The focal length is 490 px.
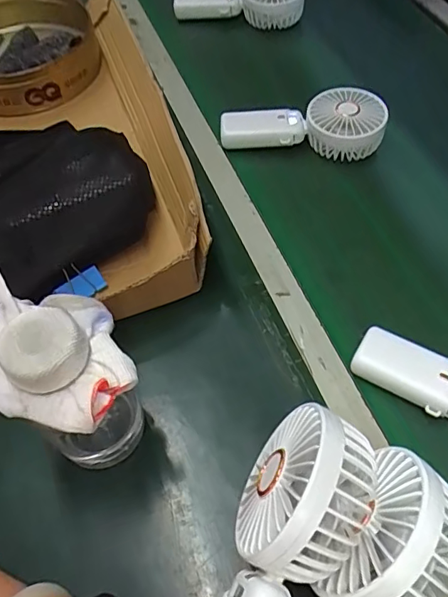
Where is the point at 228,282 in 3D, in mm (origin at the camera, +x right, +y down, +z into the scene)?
(5, -14, 449)

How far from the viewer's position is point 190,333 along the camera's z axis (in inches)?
17.04

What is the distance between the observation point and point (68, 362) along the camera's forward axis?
0.260 m

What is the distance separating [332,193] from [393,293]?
0.143 m

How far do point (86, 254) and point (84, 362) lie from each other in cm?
17.3

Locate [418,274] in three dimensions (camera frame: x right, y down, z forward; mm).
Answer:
(186, -23, 463)

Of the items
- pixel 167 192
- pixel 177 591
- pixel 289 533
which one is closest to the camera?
pixel 289 533

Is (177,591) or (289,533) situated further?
(177,591)

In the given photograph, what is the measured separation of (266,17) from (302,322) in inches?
19.84

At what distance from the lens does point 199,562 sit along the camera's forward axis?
33.1 centimetres

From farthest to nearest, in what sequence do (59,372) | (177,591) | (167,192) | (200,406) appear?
1. (167,192)
2. (200,406)
3. (177,591)
4. (59,372)

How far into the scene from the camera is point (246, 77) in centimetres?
81.6

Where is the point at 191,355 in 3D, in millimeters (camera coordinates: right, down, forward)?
(-27, 49, 417)

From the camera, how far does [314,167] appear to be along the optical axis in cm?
55.6

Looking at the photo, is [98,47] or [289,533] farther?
[98,47]

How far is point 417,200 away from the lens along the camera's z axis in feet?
1.743

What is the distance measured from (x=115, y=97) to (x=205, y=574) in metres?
0.516

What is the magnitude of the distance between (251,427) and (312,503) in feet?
0.493

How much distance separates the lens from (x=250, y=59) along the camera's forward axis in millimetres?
785

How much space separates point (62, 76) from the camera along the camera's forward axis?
0.571 m

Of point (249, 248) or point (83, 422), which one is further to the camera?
point (249, 248)

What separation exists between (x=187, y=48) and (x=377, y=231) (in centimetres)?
46.5

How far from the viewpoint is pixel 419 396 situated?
0.379 metres
